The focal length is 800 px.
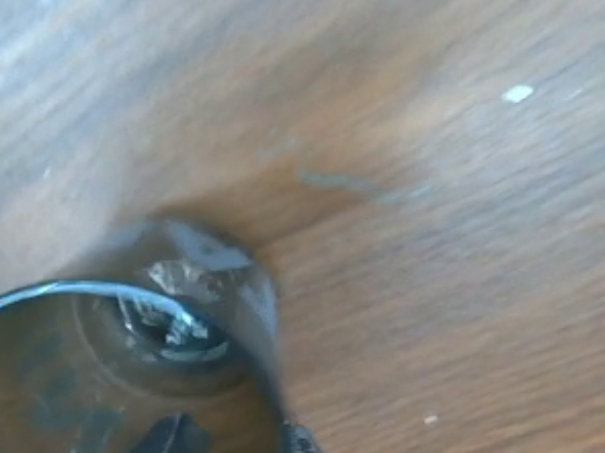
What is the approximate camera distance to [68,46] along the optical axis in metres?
0.244

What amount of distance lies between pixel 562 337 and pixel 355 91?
10.4 centimetres

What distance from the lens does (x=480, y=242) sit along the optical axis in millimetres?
251

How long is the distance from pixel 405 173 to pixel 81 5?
0.108 meters

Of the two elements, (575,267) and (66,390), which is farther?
(575,267)

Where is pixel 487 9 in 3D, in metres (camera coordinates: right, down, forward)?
(0.051, -0.060, 0.230)

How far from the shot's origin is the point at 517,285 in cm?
25.5

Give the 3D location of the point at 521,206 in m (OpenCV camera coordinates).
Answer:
(0.067, -0.006, 0.247)

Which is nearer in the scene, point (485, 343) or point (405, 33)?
point (405, 33)

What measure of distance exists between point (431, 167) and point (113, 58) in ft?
0.331

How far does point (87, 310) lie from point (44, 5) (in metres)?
0.092

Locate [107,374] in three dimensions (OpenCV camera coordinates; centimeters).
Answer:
(-6.0, 4.6, 24.3)

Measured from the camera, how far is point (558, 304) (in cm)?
25.6

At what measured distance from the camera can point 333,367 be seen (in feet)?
0.885

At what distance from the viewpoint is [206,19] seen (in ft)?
0.780

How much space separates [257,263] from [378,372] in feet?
0.183

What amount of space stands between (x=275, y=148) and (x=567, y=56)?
8.8 centimetres

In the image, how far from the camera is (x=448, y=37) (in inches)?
9.20

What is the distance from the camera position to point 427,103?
240 mm

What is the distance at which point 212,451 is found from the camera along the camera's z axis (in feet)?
0.713
